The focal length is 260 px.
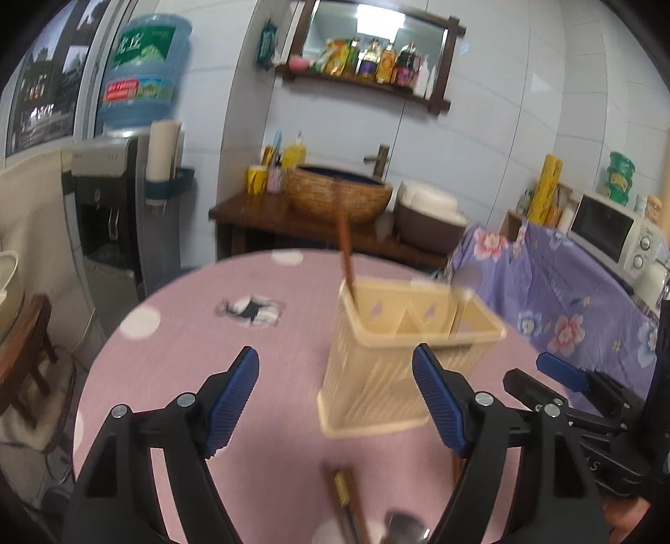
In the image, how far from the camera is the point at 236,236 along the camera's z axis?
31.57 inches

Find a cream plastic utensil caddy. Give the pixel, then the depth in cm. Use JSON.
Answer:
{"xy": [401, 355], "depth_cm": 16.8}

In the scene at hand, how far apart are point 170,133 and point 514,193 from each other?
1491mm

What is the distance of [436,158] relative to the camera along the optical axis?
102.6cm

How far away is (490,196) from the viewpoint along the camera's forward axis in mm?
1086

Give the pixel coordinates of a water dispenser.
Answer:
(126,201)

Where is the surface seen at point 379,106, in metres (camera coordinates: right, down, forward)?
(0.193, -0.762, 0.929)

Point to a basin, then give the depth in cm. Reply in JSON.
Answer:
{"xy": [314, 195], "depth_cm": 75.1}

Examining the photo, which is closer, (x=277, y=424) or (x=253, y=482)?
(x=253, y=482)

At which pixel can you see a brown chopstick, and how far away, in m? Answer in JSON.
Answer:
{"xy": [346, 259], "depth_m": 0.196}

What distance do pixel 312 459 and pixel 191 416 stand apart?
195 millimetres

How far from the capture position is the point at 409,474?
20.4cm

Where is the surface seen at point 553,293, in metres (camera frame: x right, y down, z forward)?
(0.832, 0.049, 0.716)

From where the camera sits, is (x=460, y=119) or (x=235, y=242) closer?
(x=235, y=242)

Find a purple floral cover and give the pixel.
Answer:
(565, 301)

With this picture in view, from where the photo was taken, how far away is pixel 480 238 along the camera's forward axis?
77.3cm

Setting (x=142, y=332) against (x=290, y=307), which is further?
(x=290, y=307)

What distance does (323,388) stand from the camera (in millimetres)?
261

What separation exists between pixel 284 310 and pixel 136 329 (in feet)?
0.776

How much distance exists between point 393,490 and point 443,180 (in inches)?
47.55

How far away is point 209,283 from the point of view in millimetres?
411

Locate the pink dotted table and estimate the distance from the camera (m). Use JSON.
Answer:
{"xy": [188, 368], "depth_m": 0.262}

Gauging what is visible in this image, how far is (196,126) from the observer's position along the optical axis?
0.646 m
